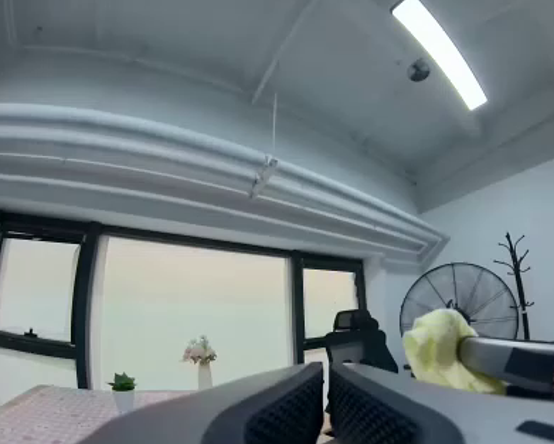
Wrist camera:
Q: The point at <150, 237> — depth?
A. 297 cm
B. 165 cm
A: B.
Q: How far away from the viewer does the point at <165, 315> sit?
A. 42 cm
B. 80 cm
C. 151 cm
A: C.
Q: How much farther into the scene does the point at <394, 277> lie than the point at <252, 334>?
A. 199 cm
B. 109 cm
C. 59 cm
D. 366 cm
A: C.
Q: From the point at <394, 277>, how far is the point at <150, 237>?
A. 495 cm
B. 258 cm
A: B.
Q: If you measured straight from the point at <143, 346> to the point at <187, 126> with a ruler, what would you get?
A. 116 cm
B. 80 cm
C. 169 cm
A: C.
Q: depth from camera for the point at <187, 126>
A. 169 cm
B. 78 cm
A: A.
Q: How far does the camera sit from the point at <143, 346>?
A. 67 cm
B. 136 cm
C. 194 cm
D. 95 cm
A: B.
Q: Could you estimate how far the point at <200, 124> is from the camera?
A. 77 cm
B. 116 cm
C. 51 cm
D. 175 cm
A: D.
